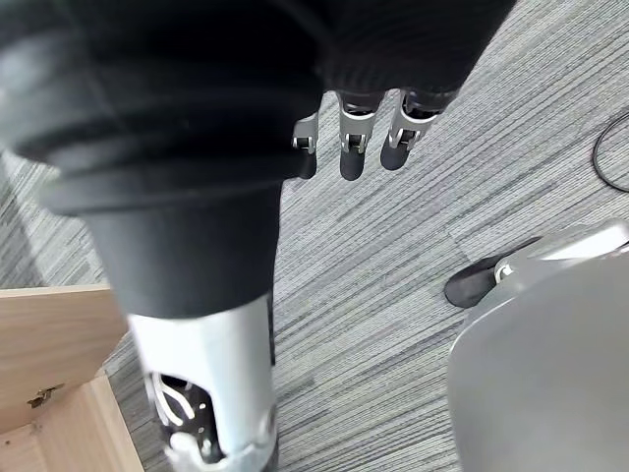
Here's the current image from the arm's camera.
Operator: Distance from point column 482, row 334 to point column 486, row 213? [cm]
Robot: about 38.3 centimetres
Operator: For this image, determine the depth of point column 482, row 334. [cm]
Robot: about 18.5 centimetres
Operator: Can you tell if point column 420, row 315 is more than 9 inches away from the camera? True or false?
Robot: true
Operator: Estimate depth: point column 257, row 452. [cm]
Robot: about 6.4 centimetres
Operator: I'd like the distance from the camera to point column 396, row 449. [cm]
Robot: about 56.2 centimetres
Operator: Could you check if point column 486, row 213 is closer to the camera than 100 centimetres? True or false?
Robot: true
